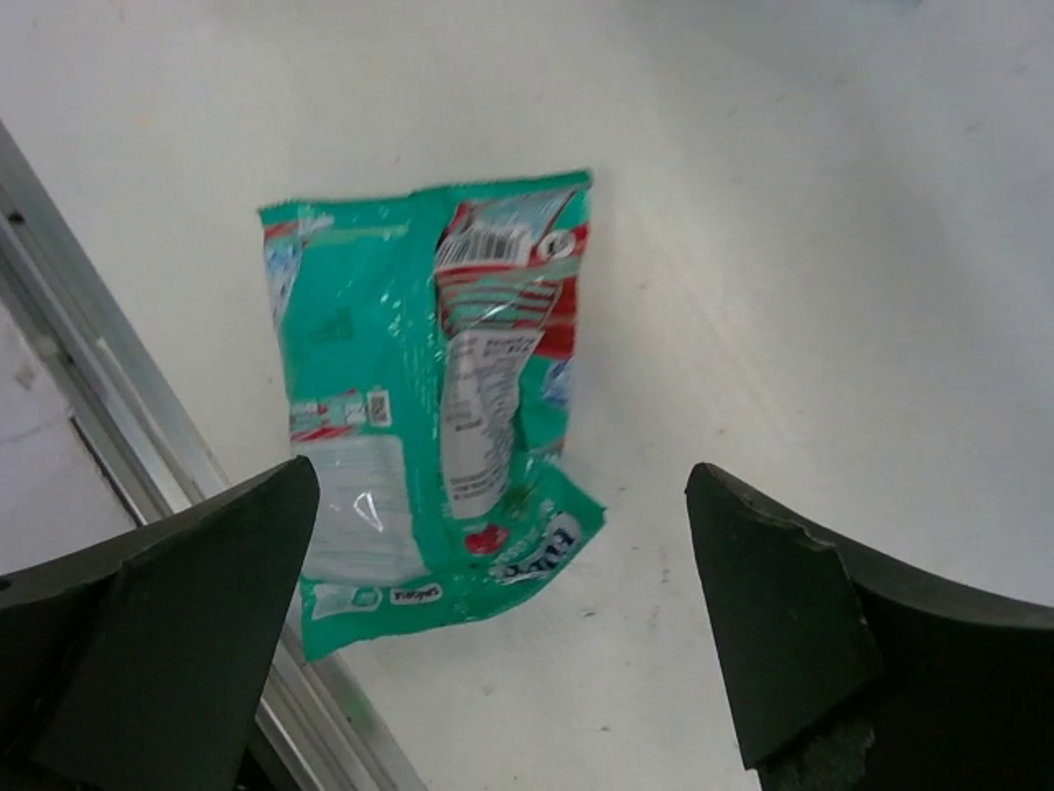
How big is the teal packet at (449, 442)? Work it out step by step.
True size ≈ 15.4 cm
Endpoints: (424, 190), (467, 620)
Size in the image = √((467 - 424)² + (620 - 190)²) = 432 px
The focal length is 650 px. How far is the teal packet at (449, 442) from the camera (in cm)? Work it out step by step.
Distance = focal length · true size / size in the image = 650 · 15.4 / 432 = 23.2 cm
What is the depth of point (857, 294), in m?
0.23
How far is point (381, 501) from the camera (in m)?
0.23
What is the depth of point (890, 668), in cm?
6.8
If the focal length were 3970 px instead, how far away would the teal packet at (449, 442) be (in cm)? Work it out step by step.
Distance = focal length · true size / size in the image = 3970 · 15.4 / 432 = 141.5 cm
